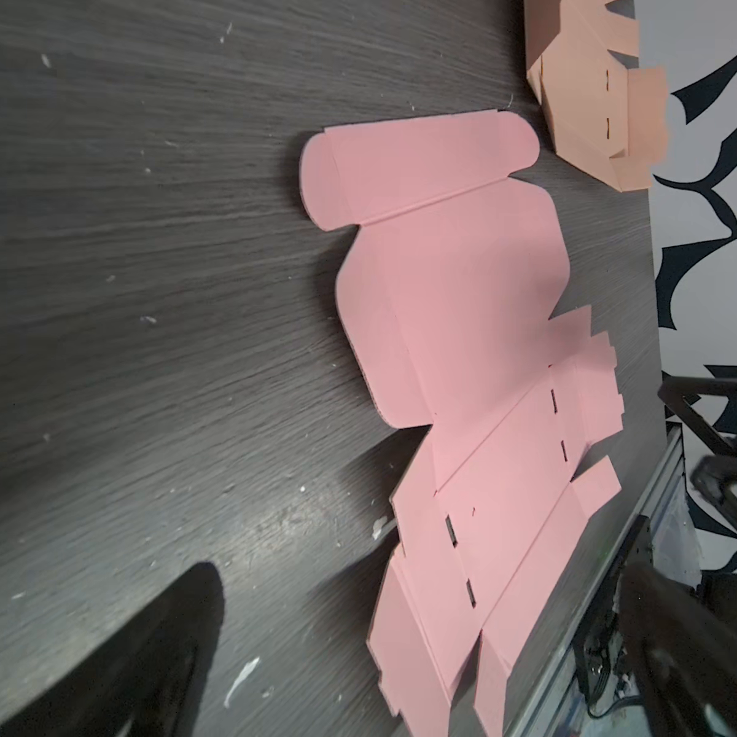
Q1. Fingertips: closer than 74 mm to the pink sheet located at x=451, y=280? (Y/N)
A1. N.

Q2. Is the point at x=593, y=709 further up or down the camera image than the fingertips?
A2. Down.

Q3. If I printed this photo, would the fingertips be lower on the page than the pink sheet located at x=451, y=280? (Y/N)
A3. Y.

